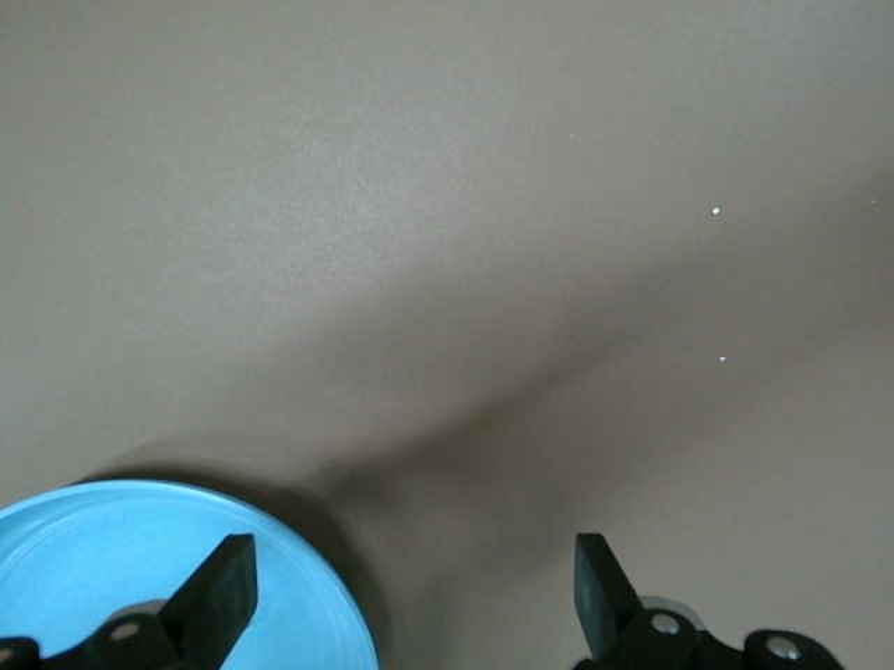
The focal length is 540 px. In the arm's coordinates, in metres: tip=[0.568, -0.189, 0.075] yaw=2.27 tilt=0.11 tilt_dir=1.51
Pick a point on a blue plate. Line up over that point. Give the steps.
Blue plate: pixel (88, 550)
Spot straight below the gripper: (414, 449)
Gap right in the image ≈ -0.140 m
Gap up in the image ≈ -0.035 m
Image right, in the arm's axes = (cos(yaw), sin(yaw)) = (cos(2.27), sin(2.27)) = (-0.644, 0.765)
Image up, in the arm's axes = (-sin(yaw), cos(yaw)) = (-0.765, -0.644)
Move = gap right × image right + gap up × image up = -0.140 × (-0.644, 0.765) + (-0.035) × (-0.765, -0.644) = (0.117, -0.085) m
Goal = tip + move = (0.568, -0.189) + (0.117, -0.085) = (0.685, -0.274) m
Distance to move = √(0.117² + (-0.085)²) = 0.145 m
Lined up before moving (within 0.02 m)? 0.145 ≥ 0.02, so no
